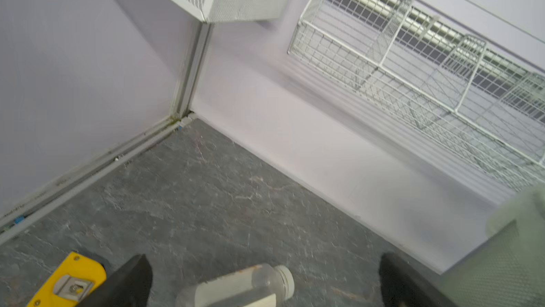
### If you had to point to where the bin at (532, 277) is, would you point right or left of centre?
right

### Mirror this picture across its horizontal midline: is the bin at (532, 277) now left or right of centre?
right

